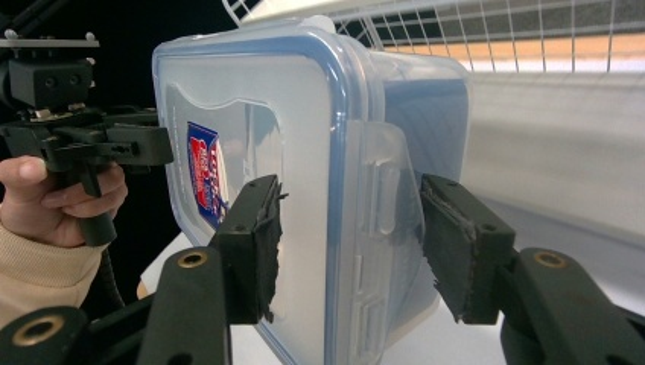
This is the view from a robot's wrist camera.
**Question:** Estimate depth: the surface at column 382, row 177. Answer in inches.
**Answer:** 3.2 in

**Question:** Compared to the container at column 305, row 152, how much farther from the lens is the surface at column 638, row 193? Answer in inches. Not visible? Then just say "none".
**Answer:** 5.4 in

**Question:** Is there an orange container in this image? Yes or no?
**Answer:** no

